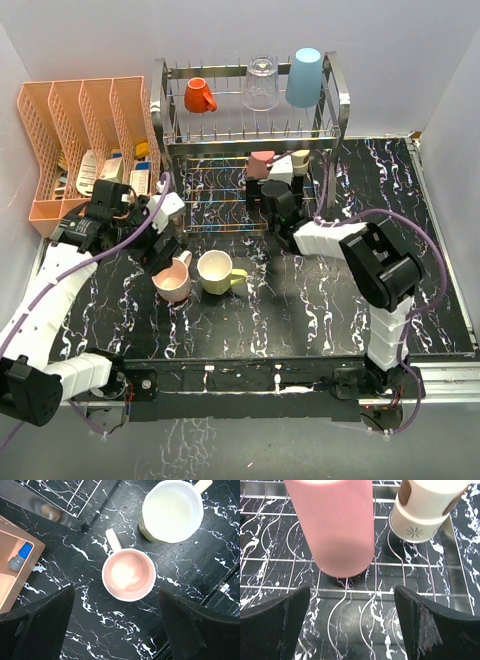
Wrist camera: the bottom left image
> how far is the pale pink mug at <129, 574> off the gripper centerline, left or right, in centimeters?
Right by 3 centimeters
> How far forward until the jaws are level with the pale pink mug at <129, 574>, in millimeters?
About 122 millimeters
